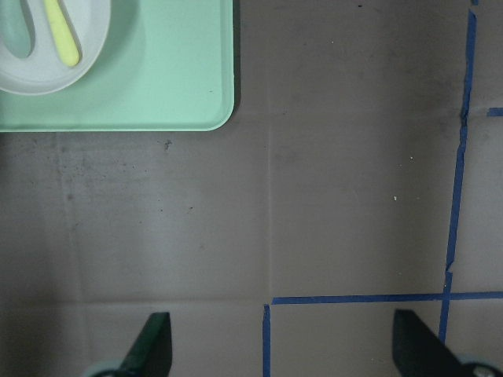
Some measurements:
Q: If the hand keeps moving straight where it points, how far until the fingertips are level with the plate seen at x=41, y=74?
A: 0.273 m
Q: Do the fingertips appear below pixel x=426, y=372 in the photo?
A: No
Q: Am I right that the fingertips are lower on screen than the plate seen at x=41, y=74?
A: Yes
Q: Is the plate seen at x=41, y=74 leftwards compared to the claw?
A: Yes
